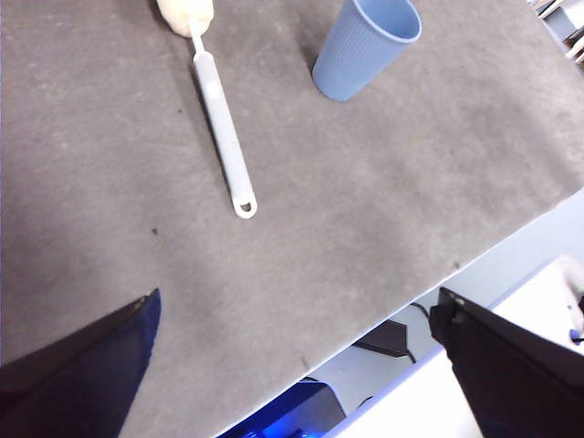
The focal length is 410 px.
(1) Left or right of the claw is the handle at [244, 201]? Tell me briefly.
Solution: Left!
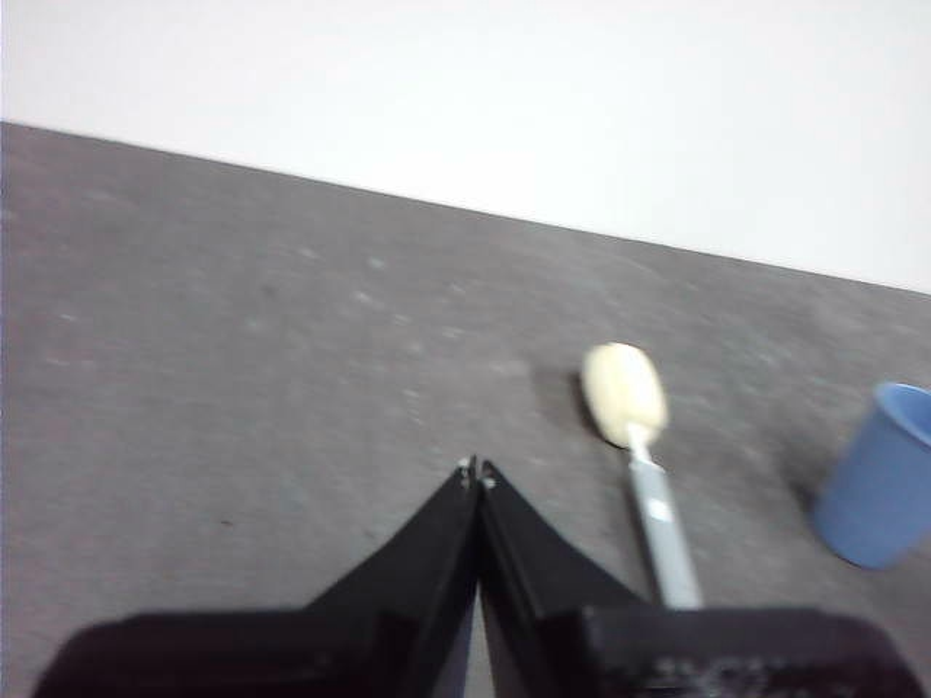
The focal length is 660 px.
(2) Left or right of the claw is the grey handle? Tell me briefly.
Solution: Right!
